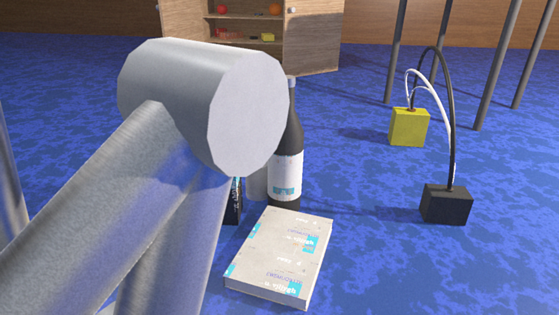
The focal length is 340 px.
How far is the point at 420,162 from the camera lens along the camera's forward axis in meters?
0.991

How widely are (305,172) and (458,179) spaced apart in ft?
1.357

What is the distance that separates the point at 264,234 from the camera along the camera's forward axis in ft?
2.153

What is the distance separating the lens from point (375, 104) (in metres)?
1.461

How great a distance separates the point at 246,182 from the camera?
0.791m

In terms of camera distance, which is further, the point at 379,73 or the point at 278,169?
the point at 379,73

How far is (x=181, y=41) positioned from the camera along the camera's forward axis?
30.0cm

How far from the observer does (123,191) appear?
24.2 centimetres

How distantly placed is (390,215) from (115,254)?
63.9 centimetres

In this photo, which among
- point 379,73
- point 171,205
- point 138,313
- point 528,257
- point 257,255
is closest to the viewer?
point 171,205

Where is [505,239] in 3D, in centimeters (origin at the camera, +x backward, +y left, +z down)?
(-69.5, -46.7, 16.9)

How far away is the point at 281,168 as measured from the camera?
2.286 feet

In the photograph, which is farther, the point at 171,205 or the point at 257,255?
the point at 257,255

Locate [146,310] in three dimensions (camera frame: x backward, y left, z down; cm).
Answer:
(-29.3, 11.5, 13.3)

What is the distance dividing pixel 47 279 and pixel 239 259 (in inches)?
15.62

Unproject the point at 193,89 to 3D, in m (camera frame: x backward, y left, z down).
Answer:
(-0.247, 0.063, -0.050)

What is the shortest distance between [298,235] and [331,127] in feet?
2.077

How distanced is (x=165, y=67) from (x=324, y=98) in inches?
51.10

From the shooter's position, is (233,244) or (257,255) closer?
(257,255)

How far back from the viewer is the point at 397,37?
1.336m

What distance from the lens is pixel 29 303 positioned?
217 mm

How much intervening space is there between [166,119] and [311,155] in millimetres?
776

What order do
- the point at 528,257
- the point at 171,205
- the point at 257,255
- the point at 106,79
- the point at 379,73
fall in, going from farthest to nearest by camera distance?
the point at 379,73 > the point at 106,79 > the point at 528,257 > the point at 257,255 > the point at 171,205
